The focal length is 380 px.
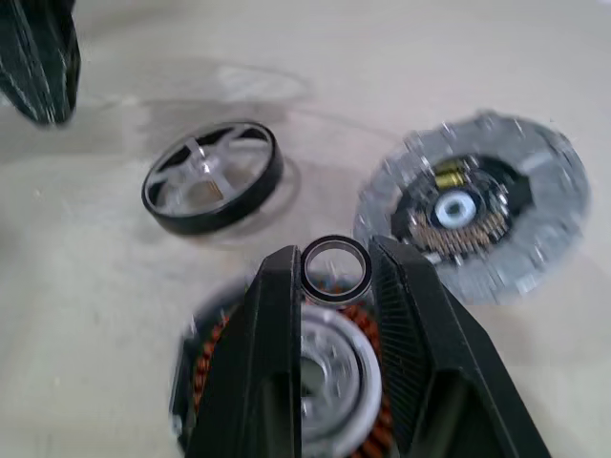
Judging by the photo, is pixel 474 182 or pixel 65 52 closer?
pixel 65 52

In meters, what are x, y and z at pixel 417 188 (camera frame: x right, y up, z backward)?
(0.054, 0.019, -0.176)

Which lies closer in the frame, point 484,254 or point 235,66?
point 484,254

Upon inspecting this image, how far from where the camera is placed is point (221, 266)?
0.20 meters

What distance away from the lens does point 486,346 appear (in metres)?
0.06

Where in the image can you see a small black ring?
[336, 270]

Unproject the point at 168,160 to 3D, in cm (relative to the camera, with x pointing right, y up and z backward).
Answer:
(-8.3, 4.2, -23.3)

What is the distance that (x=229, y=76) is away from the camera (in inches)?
13.24

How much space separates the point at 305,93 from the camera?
312 millimetres

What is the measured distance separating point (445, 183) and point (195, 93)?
239 mm

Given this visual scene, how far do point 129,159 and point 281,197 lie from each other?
0.11m

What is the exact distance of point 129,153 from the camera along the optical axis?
265 mm

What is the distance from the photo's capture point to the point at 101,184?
240mm

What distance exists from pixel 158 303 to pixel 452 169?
15.1 cm

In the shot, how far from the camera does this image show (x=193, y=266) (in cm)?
19.7

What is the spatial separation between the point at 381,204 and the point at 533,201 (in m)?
0.07

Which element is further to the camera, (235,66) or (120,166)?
(235,66)

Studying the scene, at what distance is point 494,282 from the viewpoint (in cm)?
13.2
